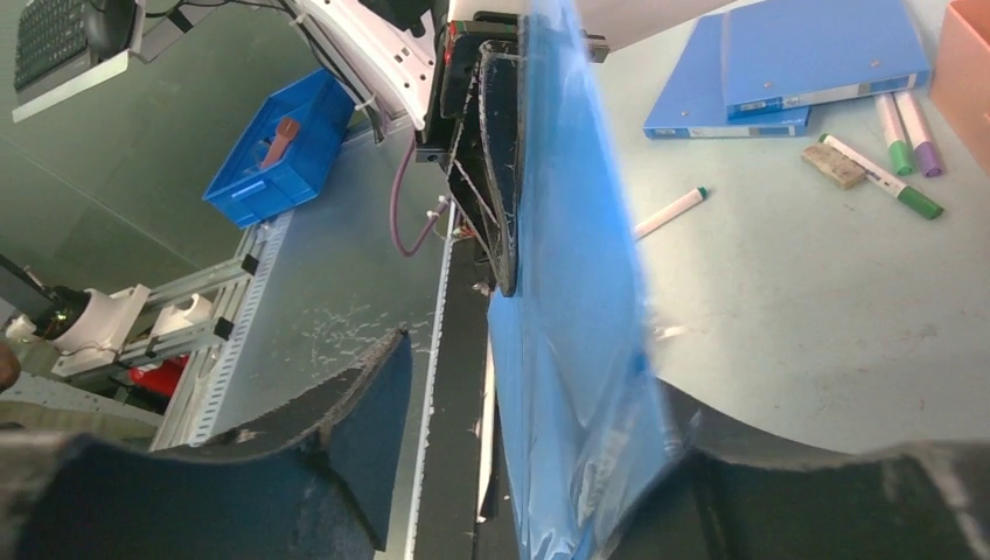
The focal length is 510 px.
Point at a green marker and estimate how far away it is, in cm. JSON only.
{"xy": [901, 191], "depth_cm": 40.4}
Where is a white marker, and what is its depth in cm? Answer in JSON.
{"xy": [926, 154], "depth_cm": 41.0}
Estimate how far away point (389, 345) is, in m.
0.13
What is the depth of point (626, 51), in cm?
69.7
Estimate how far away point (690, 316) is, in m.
0.44
